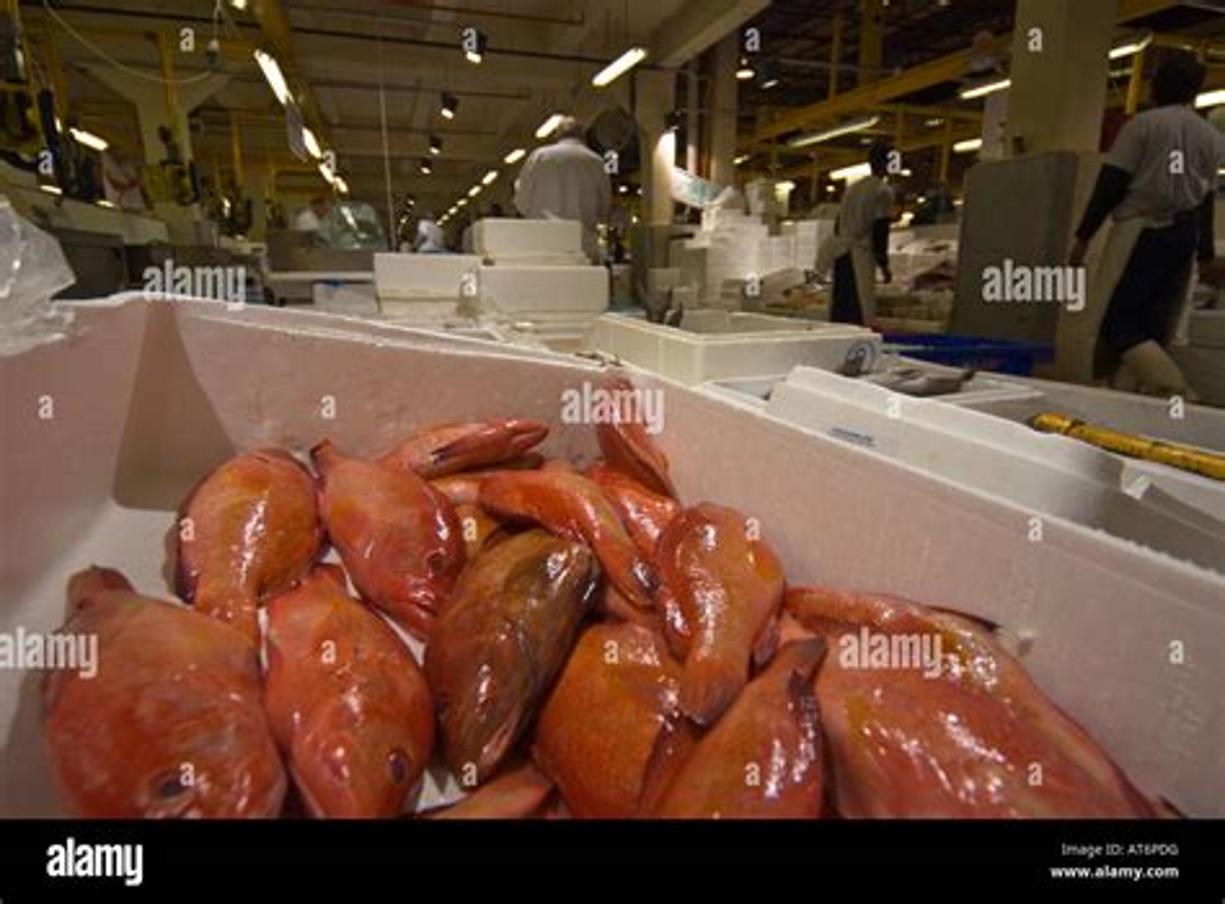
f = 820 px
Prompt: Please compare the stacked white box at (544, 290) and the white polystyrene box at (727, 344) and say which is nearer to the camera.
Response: white polystyrene box

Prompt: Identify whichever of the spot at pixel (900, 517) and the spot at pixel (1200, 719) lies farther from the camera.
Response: spot at pixel (900, 517)

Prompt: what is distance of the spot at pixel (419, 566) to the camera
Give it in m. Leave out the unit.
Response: 1.42

